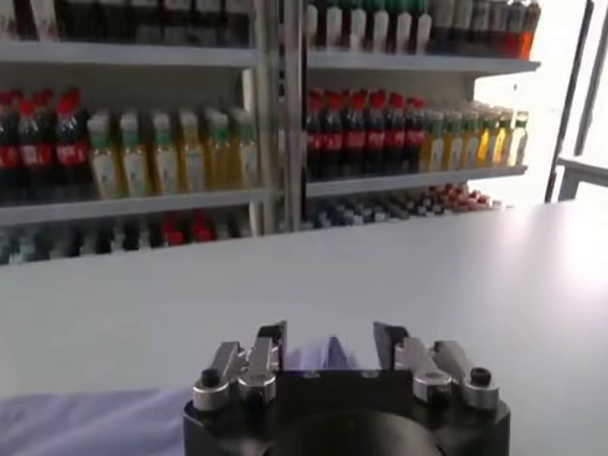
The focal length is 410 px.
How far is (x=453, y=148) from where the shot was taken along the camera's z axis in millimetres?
1336

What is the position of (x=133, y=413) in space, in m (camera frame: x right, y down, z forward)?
(-0.128, 0.138, 0.303)

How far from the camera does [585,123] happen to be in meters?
2.317

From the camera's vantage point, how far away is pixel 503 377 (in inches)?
13.46

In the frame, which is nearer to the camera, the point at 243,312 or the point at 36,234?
the point at 243,312

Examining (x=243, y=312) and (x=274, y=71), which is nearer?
(x=243, y=312)

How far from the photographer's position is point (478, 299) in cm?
46.2

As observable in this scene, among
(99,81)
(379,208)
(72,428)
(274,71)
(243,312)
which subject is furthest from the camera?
(379,208)

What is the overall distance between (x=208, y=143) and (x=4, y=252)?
0.586 m

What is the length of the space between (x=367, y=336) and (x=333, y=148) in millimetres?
871

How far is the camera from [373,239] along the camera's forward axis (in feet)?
2.044

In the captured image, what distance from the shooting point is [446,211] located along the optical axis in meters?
1.414

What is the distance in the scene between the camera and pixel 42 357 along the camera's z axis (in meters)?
0.359

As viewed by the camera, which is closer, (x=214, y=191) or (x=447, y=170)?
(x=214, y=191)

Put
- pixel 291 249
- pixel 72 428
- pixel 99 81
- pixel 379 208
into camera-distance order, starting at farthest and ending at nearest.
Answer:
pixel 379 208
pixel 99 81
pixel 291 249
pixel 72 428

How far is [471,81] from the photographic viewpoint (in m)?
1.690

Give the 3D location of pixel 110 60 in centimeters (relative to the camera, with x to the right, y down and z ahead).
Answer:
(-44.1, -38.2, 93.6)

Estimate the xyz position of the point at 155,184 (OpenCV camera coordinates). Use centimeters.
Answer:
(-38.4, -11.4, 106.2)

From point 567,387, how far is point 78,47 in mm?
1048

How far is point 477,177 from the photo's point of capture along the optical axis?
54.49 inches

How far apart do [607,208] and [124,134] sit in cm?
107.0

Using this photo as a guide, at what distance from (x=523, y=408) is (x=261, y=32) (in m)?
0.993

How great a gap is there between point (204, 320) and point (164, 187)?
2.363ft
